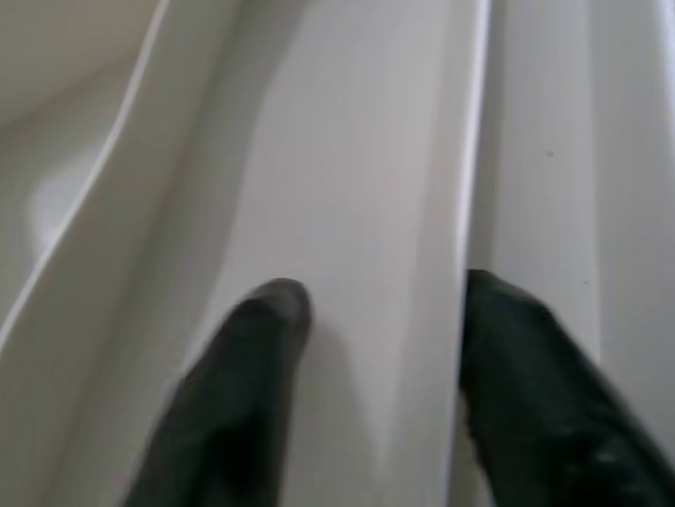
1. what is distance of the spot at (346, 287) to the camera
About 4.4 inches.
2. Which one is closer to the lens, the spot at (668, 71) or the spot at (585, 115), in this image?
Should be the spot at (668, 71).
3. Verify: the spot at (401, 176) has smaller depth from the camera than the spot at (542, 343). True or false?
false
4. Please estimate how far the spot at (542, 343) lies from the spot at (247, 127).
Just about 4.1 inches.
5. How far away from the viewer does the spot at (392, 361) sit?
That's 4.0 inches.
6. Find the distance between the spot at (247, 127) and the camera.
Looks like 5.5 inches.
